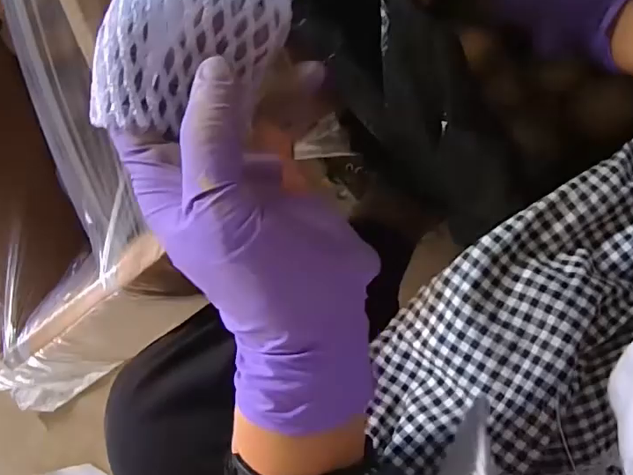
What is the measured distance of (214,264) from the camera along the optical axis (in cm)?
17.4

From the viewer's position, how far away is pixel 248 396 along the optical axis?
20.8cm

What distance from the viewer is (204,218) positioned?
6.63 inches

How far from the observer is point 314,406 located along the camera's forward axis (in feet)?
0.67

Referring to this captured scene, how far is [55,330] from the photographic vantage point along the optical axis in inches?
14.73

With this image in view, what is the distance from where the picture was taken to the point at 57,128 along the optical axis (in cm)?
29.5

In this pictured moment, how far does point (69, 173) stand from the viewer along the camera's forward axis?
0.31 metres
